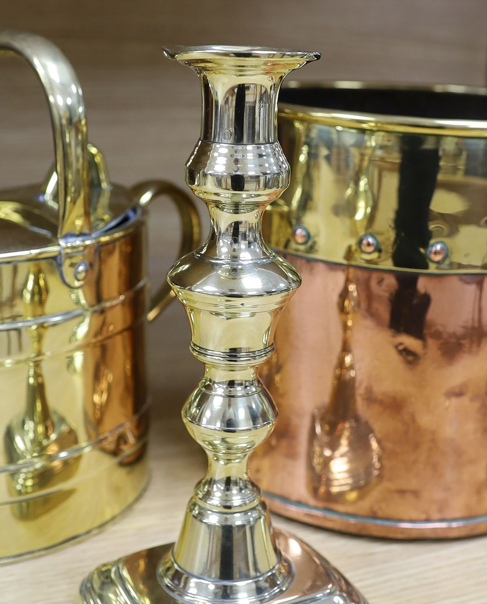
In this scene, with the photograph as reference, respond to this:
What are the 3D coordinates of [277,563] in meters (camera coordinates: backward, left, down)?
(-0.43, -0.02, 0.13)

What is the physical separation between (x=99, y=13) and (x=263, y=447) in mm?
482

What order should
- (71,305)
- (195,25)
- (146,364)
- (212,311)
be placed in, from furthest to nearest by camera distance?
1. (195,25)
2. (146,364)
3. (71,305)
4. (212,311)

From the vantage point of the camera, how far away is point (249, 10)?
86cm

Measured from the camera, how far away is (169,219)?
92cm

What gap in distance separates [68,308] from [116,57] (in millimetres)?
446

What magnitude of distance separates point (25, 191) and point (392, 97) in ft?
0.89

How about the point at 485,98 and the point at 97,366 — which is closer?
the point at 97,366

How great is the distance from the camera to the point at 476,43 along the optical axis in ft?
3.09

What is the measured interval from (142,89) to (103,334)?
434mm

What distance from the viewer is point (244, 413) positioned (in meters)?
0.39

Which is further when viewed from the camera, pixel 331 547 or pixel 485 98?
pixel 485 98

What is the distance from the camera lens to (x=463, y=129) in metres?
0.43

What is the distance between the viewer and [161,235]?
0.92m

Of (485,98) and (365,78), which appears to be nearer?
(485,98)

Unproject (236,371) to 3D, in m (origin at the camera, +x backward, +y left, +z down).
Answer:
(-0.39, 0.00, 0.03)

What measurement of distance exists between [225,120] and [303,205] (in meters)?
0.12

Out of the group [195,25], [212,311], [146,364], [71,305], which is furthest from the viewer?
[195,25]

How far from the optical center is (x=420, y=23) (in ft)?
3.04

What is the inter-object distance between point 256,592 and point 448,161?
228mm

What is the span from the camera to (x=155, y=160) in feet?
2.91

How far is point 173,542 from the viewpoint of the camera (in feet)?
1.52

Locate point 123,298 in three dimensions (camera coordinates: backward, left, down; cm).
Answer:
(-50, 7, 0)
